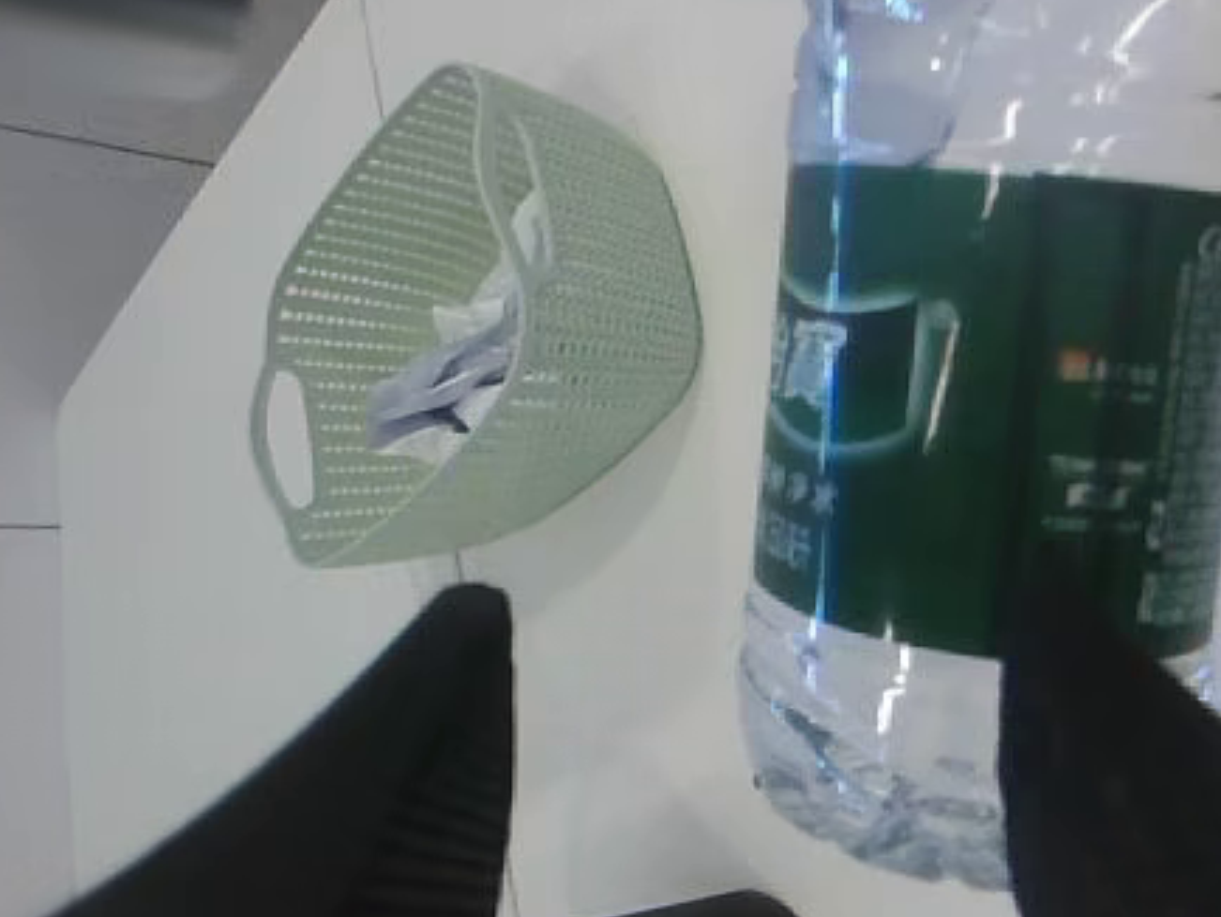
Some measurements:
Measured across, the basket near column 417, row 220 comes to 23 cm.
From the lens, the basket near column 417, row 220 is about 62 cm away.
